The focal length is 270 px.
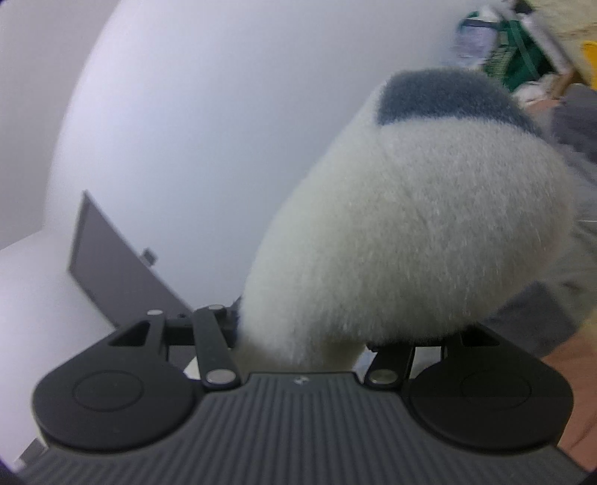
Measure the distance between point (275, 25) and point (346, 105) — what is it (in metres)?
0.46

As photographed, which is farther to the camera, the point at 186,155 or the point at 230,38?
the point at 186,155

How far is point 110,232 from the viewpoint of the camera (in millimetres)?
1452

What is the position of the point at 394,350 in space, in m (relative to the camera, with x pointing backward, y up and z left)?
(-0.070, -0.032, -0.026)

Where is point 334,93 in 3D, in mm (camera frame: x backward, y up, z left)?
(-954, 530, -126)

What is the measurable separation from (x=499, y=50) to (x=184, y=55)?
1.26 m

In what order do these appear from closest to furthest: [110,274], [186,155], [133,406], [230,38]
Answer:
[133,406]
[230,38]
[186,155]
[110,274]

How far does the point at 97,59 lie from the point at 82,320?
1.87 m

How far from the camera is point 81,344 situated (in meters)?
1.47

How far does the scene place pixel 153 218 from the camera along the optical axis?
1.33 m

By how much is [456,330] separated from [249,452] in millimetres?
66

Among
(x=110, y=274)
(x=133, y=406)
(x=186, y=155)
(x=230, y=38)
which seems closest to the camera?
(x=133, y=406)

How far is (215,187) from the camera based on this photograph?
1.19 meters

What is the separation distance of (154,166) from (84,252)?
1.03m

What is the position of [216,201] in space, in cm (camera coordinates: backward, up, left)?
(-121.4, 14.4, 38.1)

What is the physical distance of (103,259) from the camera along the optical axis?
5.073 feet

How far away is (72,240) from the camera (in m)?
1.59

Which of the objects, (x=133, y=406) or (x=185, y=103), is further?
(x=185, y=103)

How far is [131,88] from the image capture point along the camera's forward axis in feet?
3.68

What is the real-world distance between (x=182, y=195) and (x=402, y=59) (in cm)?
112.8

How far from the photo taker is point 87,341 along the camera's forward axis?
5.008ft

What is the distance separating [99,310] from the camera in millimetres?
1760
